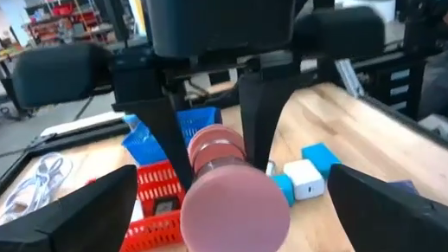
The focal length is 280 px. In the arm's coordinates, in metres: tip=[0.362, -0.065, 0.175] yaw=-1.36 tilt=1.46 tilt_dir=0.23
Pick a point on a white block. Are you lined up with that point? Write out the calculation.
White block: pixel (299, 170)
Spot straight below the gripper: (235, 175)
Offset right in the picture: about 0.071 m
Offset up in the picture: about 0.207 m
Picture right, in the arm's axes = (cos(yaw), sin(yaw)) = (cos(-1.36), sin(-1.36)) = (0.209, -0.978)
Picture up, in the arm's axes = (-sin(yaw), cos(yaw)) = (0.978, 0.209)
Move = offset right * picture right + offset up * picture up = 0.071 * (0.209, -0.978) + 0.207 * (0.978, 0.209) = (0.217, -0.026) m
Target = tip + move = (0.362, -0.065) + (0.217, -0.026) = (0.579, -0.091) m
Distance to move = sqrt(0.217^2 + (-0.026)^2) = 0.219 m
Lined up (within 0.02 m)? 0.219 >= 0.02, so no
